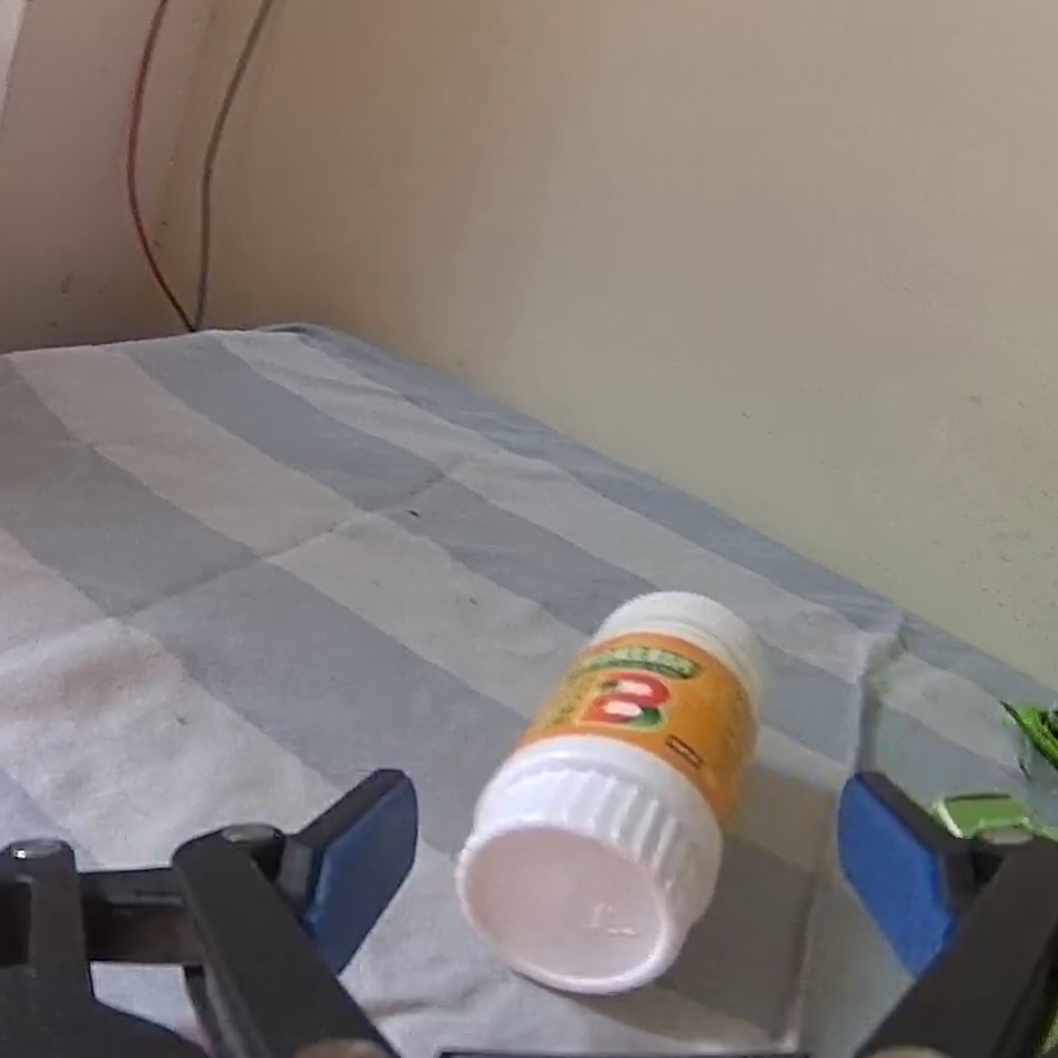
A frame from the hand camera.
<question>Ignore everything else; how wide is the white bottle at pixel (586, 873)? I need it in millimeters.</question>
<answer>About 46 millimeters.</answer>
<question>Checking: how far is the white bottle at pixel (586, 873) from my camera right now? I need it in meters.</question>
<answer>About 0.174 meters.</answer>
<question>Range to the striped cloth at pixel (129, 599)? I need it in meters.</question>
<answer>About 0.255 meters.</answer>
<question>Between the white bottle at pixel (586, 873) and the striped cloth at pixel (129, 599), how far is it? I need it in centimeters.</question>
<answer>About 16.7 centimeters.</answer>
